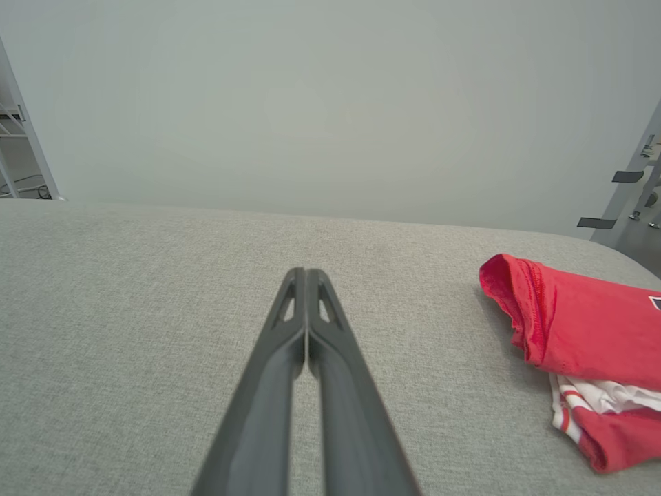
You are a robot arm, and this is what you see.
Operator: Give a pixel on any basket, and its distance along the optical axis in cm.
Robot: can't see any basket
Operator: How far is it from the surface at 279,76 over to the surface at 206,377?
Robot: ~52.2 cm
